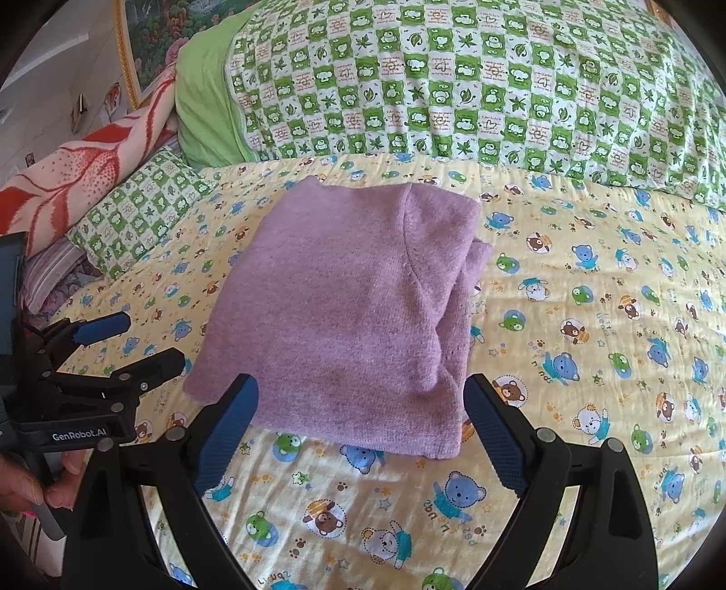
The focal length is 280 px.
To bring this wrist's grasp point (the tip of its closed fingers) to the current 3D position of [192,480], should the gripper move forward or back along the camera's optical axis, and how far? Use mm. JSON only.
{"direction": "back", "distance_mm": 77}

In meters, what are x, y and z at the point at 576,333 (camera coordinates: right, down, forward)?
(0.195, 0.031, 0.196)

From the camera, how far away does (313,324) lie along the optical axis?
19.9 cm

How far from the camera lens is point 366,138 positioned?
0.43 meters

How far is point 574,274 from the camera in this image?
0.23 m

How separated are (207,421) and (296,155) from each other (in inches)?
22.00

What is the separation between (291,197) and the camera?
31.3 cm

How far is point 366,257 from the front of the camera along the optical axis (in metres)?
0.23

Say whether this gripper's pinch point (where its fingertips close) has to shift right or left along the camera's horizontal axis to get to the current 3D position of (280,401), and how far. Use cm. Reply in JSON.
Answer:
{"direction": "left", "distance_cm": 5.6}

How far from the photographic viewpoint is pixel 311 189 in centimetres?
33.2

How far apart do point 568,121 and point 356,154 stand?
1.203 feet

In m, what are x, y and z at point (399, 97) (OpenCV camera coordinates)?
(0.062, -0.313, 0.350)

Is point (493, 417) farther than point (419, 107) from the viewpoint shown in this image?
No

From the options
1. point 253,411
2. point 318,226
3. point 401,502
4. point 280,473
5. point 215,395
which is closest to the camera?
point 253,411

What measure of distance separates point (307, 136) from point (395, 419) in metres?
0.52

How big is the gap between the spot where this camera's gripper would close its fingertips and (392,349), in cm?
5.4

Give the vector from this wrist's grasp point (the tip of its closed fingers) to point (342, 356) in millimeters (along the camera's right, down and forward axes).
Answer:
(-13, 3, 61)

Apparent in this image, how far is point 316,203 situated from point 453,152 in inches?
10.06

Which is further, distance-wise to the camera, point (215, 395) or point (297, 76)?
point (297, 76)

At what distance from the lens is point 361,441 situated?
0.513 feet

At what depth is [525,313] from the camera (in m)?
0.23

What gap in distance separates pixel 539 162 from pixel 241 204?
0.51m

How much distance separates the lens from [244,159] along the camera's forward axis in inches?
21.65

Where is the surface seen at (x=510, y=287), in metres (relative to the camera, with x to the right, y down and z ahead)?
(0.154, -0.012, 0.257)

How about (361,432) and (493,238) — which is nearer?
(361,432)

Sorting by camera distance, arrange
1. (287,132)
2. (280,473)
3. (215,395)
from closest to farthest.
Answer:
(280,473)
(215,395)
(287,132)

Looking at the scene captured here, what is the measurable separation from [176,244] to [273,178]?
0.761 ft
